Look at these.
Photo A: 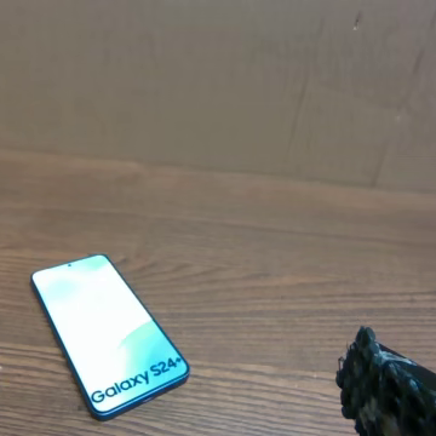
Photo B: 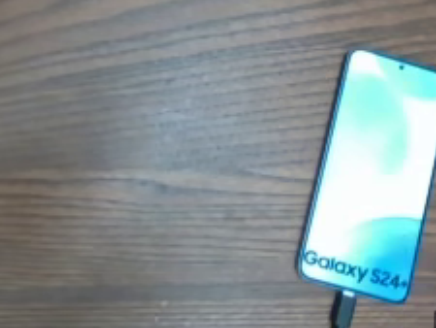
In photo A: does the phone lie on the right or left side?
Left.

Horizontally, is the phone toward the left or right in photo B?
Right.

